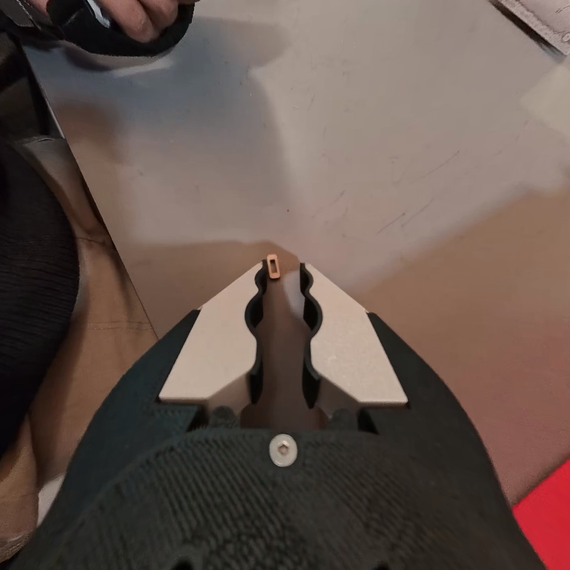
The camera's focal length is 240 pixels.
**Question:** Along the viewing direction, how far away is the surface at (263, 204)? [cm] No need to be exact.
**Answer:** 17 centimetres

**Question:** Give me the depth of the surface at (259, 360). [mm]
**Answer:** 75 millimetres

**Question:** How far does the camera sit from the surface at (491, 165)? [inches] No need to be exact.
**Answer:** 7 inches

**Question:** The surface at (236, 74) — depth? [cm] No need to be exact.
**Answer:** 20 centimetres

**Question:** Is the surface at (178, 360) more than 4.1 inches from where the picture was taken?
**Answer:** No

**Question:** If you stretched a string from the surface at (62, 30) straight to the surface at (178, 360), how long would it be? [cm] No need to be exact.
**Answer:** 21 centimetres

